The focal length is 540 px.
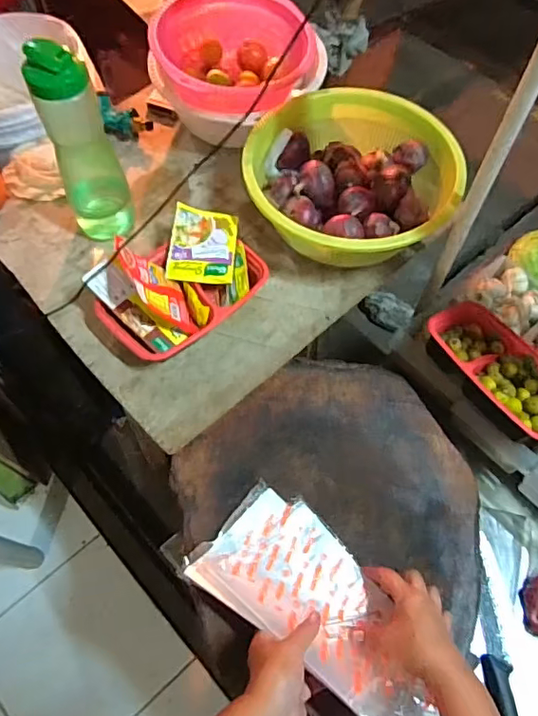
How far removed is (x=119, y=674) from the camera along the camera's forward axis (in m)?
1.20

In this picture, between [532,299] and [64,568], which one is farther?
[64,568]

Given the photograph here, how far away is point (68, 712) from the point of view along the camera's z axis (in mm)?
1167

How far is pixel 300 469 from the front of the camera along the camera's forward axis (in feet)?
2.25

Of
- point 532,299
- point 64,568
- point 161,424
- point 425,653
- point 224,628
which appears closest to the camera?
point 425,653

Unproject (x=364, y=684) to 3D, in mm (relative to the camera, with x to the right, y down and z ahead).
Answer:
(94, 319, 507)

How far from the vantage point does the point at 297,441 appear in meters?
0.70

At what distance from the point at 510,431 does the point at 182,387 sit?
0.42 meters

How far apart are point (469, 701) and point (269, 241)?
62.2 centimetres

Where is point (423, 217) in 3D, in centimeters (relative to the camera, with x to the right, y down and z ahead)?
(20.0, -18.0, 70.8)

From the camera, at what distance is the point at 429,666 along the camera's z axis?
19.11 inches

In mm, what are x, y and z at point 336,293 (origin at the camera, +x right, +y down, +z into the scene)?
(95, -90, 764)

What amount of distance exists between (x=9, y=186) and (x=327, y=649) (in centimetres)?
80.4

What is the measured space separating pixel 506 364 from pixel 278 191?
38.1cm

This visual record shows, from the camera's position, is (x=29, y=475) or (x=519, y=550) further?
(x=29, y=475)

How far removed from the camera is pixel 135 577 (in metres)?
1.30

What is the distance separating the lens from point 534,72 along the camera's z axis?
549mm

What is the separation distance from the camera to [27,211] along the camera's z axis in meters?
0.83

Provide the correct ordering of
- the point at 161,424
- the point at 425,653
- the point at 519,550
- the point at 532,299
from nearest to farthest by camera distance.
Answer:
the point at 425,653
the point at 161,424
the point at 519,550
the point at 532,299

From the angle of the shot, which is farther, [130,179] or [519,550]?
[130,179]

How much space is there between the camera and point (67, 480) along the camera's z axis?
140.9cm

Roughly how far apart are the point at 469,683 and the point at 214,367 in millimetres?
441

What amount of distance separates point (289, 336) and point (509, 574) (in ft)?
1.45
